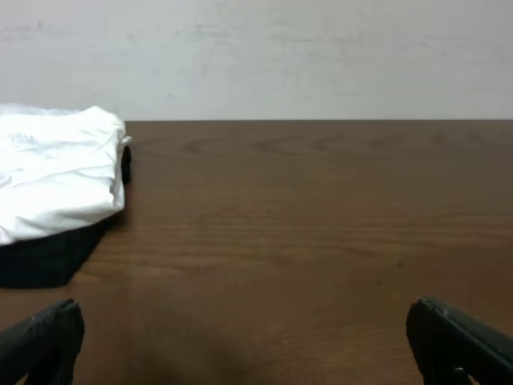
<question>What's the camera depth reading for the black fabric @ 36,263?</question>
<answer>roughly 29.5 cm</answer>
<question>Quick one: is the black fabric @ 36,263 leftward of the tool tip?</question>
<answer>yep</answer>
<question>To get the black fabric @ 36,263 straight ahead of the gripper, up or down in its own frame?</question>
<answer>down</answer>
